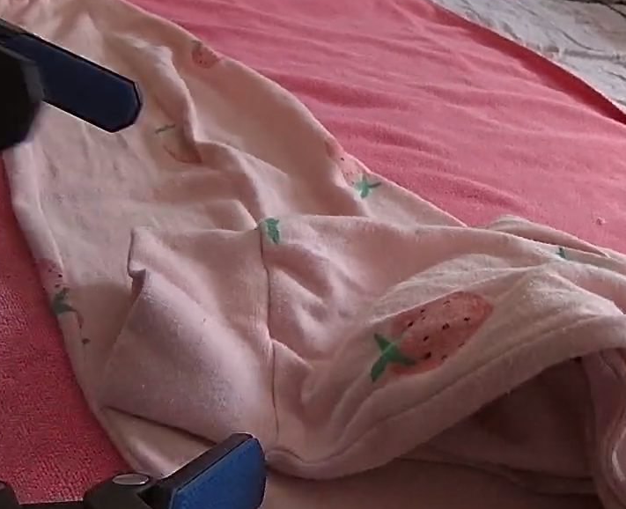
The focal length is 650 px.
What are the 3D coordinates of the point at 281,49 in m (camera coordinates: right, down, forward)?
(-0.028, -0.150, 0.474)

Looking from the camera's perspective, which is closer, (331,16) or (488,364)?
(488,364)

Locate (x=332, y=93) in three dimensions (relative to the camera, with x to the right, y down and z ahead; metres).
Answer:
(0.010, -0.102, 0.414)

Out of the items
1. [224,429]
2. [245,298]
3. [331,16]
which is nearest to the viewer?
[224,429]

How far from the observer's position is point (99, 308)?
0.210m

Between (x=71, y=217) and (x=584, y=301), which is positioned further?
(x=71, y=217)

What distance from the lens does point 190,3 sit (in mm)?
521

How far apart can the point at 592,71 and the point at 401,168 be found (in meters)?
0.393

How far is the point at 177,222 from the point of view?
0.878 ft

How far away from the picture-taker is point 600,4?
3.069ft

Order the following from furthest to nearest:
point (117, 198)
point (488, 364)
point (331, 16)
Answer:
1. point (331, 16)
2. point (117, 198)
3. point (488, 364)

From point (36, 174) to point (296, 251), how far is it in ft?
0.461

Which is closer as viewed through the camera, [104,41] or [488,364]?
[488,364]

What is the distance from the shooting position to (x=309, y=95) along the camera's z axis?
1.356 feet

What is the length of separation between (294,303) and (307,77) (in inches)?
9.91

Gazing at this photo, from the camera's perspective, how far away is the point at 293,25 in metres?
0.527

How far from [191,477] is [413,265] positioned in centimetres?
13.7

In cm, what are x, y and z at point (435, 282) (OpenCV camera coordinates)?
(3.6, 0.8, 19.1)

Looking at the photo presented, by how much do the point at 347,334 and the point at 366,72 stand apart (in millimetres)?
321

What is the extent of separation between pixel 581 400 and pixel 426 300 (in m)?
0.051

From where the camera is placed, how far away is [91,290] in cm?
21.8

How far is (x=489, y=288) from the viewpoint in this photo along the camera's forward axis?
17.0 centimetres

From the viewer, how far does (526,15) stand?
2.522 ft
